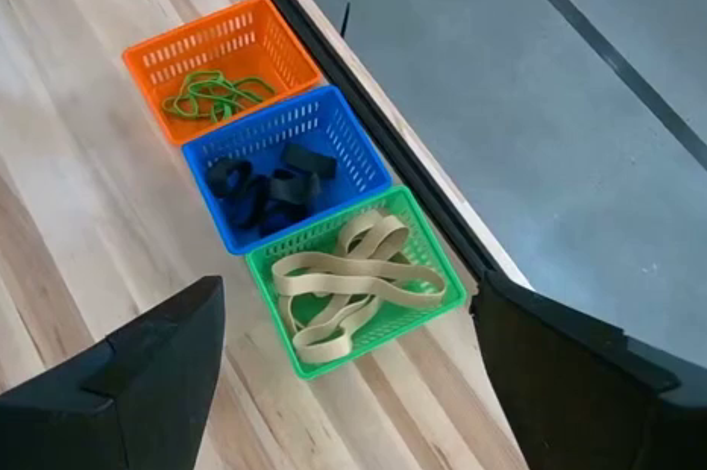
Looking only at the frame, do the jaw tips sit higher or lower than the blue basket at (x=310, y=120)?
lower
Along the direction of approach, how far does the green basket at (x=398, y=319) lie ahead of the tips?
27.4cm
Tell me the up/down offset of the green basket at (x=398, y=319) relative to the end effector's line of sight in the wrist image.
down: 18.1cm
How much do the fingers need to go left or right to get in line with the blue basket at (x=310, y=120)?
left: 0.9cm
